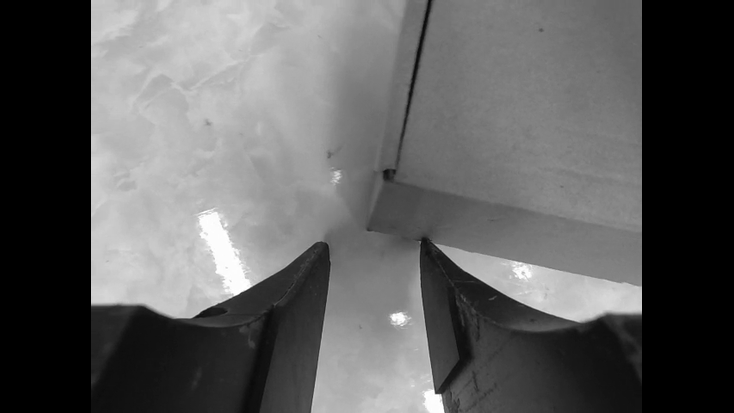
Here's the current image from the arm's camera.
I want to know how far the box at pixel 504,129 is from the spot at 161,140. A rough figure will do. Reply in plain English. Best guess: 0.14 m.
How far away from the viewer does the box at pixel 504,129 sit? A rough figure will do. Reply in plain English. Approximately 0.10 m.
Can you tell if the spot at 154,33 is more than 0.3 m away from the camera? No
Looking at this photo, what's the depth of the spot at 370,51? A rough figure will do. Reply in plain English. About 0.14 m from the camera.
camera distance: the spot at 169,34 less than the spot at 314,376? No
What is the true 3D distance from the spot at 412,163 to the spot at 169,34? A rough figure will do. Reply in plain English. Somewhere around 0.12 m.
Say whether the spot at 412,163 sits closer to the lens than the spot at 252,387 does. No
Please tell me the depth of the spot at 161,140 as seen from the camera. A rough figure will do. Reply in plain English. 0.15 m.
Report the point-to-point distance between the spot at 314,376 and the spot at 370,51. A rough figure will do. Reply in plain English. Straight line: 0.13 m.
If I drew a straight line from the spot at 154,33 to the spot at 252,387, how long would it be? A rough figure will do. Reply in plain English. ~0.15 m
